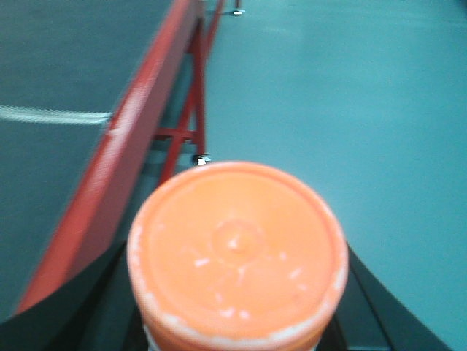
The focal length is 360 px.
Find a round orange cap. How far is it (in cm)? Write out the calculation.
Pixel: (237, 251)
Opposite edges: (128, 256), (347, 256)
Apparent size = 347 - 128 = 219 px
True size ≈ 5.2 cm
Distance from the camera = focal length × true size / apparent size = 360 × 5.2 / 219 = 8.5 cm
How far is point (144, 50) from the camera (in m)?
0.697
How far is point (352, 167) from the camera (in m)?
1.569
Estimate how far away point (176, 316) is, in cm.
7.4
